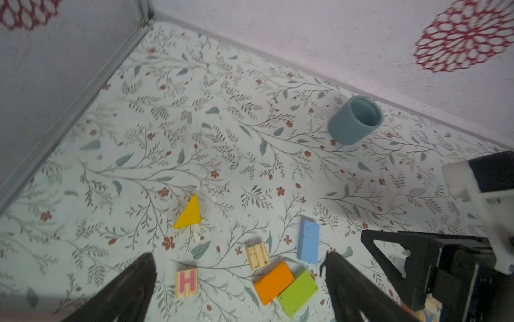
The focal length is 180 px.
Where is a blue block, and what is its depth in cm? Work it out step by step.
Pixel: (309, 228)
Edge pixels: (298, 241), (318, 242)
Apparent size = √((318 - 298)² + (242 - 241)²) = 20 px
Actual size ≈ 3.4 cm
Distance = focal length · actual size / apparent size = 180 · 3.4 / 20 = 30.6 cm
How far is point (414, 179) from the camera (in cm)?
40.9
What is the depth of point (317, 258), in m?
0.294
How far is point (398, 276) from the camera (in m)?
0.188
